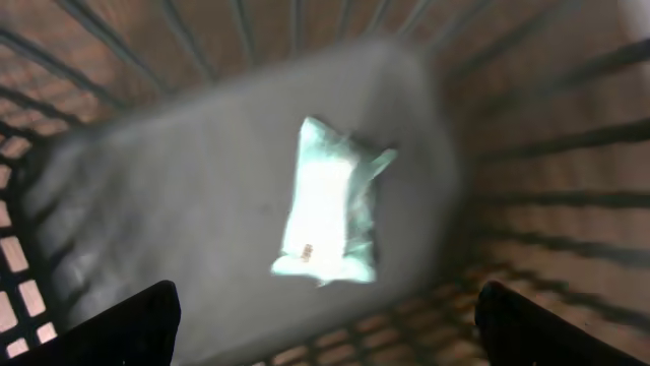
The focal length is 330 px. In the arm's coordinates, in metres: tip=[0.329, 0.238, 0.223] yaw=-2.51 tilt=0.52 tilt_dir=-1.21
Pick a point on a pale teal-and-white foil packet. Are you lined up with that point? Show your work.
Pale teal-and-white foil packet: pixel (330, 203)
Where the gripper would land: (291, 230)
Offset right in the picture: about 0.034 m
Offset up in the picture: about 0.024 m
Picture right, in the arm's axes = (cos(yaw), sin(yaw)) = (cos(-2.51), sin(-2.51)) = (-0.807, -0.590)
Picture up, in the arm's axes = (-sin(yaw), cos(yaw)) = (0.590, -0.807)
Move = offset right * picture right + offset up * picture up = 0.034 * (-0.807, -0.590) + 0.024 * (0.590, -0.807) = (-0.013, -0.039) m
New position = tip + move = (0.329, 0.238) + (-0.013, -0.039) = (0.316, 0.199) m
Distance to move = sqrt((-0.013)^2 + (-0.039)^2) = 0.041 m
Lined up (within 0.02 m)? 0.041 >= 0.02, so no
